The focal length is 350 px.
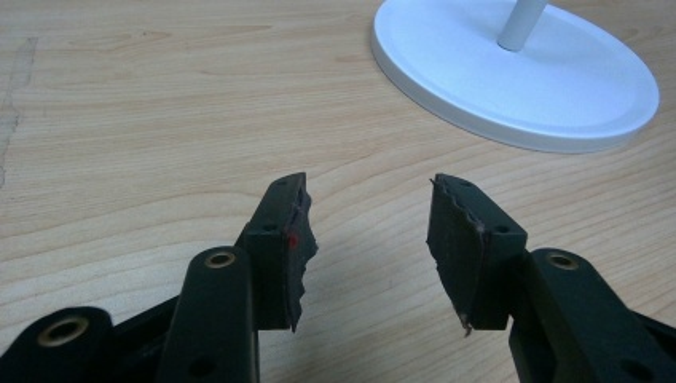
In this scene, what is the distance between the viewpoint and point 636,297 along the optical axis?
0.504 feet

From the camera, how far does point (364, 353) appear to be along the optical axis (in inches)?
5.07

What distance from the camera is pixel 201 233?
0.152 m

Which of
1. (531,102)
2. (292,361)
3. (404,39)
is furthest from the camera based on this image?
(404,39)

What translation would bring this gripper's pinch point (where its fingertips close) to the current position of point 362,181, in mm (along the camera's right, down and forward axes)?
(3, -7, 68)

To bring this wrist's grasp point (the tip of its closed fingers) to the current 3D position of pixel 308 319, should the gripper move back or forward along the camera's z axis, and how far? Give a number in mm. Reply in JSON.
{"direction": "forward", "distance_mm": 23}

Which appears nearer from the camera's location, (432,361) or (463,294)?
(463,294)

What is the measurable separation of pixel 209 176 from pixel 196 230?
3.1cm

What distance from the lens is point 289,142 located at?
7.54 inches

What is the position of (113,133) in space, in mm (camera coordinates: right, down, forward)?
(-120, -31, 183)

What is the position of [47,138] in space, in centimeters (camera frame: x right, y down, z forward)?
(-15.0, -2.8, 17.7)

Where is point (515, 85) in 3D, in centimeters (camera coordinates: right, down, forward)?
(11.9, -7.1, 23.0)

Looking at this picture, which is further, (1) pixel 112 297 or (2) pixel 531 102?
(2) pixel 531 102

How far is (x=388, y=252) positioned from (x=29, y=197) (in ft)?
0.538

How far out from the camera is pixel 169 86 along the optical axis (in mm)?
210

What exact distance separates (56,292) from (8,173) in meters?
0.074

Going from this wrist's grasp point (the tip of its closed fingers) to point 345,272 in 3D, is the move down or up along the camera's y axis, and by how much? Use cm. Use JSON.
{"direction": "down", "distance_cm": 3.2}

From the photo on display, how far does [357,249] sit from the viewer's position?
155mm

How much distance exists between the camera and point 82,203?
0.156m

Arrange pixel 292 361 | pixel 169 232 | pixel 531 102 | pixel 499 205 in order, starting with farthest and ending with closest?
pixel 531 102, pixel 499 205, pixel 169 232, pixel 292 361

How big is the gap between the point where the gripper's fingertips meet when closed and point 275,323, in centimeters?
5.0

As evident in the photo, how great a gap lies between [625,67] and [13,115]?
40.2 centimetres

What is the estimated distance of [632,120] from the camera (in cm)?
21.7

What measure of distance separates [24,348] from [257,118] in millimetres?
164

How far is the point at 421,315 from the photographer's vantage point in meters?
0.140

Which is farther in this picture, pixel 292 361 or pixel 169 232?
pixel 169 232
